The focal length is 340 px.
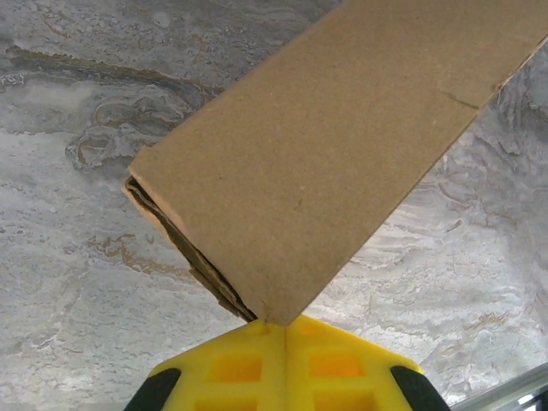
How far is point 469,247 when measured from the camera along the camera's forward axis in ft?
1.18

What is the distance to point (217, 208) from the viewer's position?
0.256 feet

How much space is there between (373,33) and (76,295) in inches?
8.63

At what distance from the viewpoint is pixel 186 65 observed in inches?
9.08

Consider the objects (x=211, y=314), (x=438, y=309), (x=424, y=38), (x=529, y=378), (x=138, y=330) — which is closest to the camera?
(x=424, y=38)

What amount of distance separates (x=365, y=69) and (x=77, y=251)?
200mm

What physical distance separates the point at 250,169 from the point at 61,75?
0.19m

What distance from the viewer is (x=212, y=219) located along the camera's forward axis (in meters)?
0.08

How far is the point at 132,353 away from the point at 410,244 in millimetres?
255

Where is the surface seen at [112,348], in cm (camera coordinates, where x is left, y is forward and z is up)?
(10.9, 22.0, -9.4)

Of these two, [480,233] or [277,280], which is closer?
[277,280]

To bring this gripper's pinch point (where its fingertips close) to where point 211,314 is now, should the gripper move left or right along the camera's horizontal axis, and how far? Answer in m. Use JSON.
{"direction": "left", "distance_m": 0.051}

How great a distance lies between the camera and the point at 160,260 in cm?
23.0

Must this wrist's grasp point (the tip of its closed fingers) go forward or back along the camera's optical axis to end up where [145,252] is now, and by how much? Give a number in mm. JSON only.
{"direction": "forward", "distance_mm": 133}

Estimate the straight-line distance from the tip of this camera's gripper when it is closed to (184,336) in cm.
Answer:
17.2

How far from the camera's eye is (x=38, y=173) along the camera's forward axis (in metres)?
0.20

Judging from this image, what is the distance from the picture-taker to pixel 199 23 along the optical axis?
233mm

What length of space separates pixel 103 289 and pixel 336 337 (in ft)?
0.62

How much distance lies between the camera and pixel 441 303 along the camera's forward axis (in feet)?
1.14

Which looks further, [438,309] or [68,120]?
[438,309]

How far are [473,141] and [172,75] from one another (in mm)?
308

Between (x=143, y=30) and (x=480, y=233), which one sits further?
(x=480, y=233)

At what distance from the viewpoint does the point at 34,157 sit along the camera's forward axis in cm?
19.7

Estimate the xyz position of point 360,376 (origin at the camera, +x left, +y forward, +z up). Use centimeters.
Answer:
(-1.6, 6.3, -3.2)

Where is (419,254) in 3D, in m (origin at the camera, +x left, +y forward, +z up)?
(-0.140, 0.330, -0.048)

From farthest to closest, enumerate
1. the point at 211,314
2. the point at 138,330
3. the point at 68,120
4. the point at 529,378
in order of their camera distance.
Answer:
the point at 529,378, the point at 211,314, the point at 138,330, the point at 68,120

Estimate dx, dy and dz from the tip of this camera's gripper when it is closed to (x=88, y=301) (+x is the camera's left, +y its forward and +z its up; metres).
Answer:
(0.122, 0.120, -0.026)
